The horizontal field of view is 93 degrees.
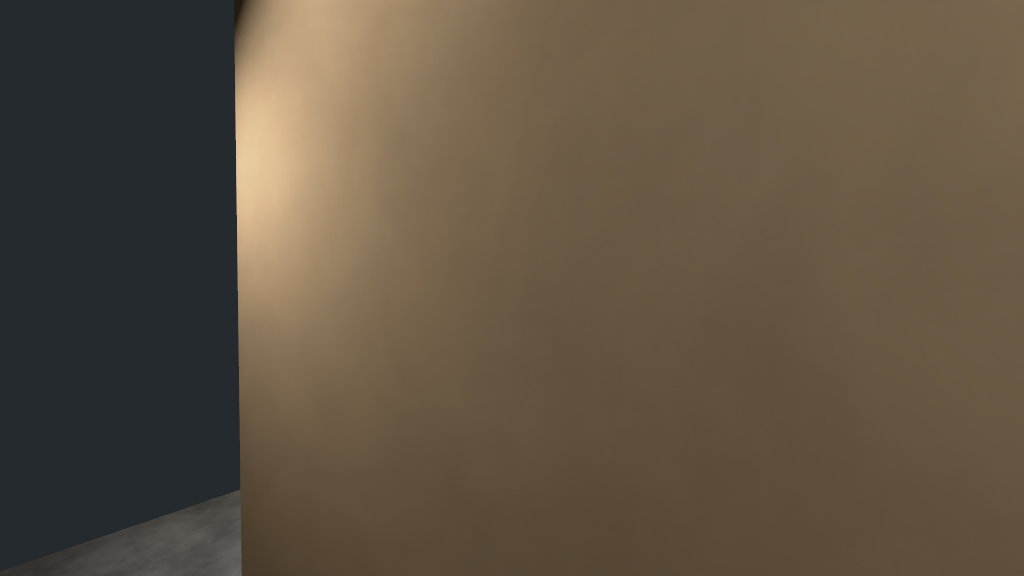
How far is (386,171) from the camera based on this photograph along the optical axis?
1149mm

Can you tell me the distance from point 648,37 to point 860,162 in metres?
0.36

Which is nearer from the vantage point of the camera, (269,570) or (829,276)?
(829,276)

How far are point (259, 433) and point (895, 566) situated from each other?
1.57m

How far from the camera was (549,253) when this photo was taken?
35.04 inches

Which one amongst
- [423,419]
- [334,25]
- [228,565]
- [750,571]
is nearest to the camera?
[750,571]

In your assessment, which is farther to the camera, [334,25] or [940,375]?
[334,25]

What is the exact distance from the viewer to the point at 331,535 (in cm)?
131.2

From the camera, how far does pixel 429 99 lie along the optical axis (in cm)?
106.1

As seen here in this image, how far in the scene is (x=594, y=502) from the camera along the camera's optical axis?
0.85 m

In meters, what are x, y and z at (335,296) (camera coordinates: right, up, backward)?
(-0.461, -0.022, -1.278)

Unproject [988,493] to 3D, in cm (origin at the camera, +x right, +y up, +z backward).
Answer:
(54.0, -23.3, -55.5)

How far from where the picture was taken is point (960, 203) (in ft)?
1.85

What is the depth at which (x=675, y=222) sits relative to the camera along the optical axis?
29.73 inches

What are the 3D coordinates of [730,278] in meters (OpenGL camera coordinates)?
(0.317, 0.014, -0.710)

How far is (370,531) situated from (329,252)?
71.3 centimetres

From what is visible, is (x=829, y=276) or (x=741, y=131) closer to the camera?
(x=829, y=276)

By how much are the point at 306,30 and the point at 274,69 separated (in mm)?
179

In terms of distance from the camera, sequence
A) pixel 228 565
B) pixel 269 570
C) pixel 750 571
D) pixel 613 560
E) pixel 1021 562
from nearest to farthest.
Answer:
pixel 1021 562
pixel 750 571
pixel 613 560
pixel 269 570
pixel 228 565

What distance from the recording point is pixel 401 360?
1.13 metres

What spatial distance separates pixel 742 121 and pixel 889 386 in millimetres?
395

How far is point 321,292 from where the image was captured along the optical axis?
51.75 inches

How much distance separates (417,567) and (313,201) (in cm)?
95.3
